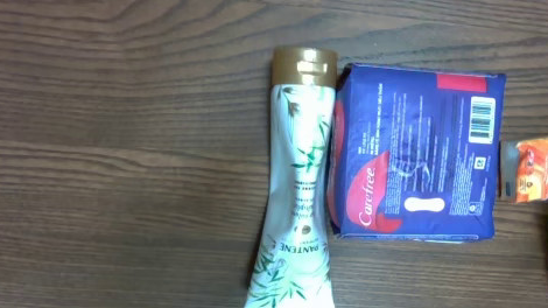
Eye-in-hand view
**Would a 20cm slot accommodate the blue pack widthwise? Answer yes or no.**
yes

